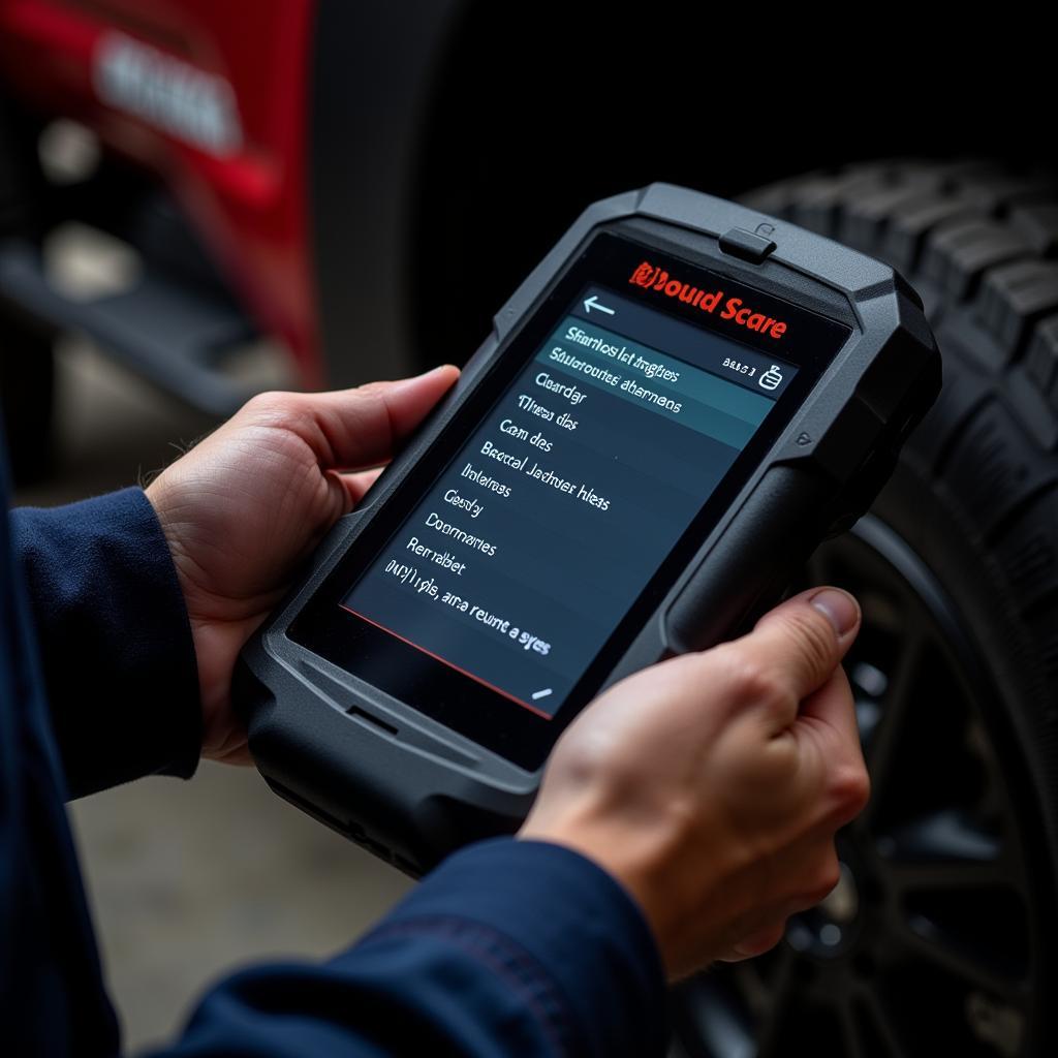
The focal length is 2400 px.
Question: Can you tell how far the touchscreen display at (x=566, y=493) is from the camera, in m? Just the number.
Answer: 0.639

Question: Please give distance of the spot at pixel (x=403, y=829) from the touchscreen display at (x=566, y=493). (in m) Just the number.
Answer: 0.104

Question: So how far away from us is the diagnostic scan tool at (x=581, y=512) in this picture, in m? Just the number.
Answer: 0.635

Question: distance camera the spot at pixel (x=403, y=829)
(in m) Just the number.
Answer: 0.595

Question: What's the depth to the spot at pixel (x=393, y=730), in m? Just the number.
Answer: 0.613

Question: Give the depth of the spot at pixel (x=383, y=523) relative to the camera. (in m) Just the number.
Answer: 0.660

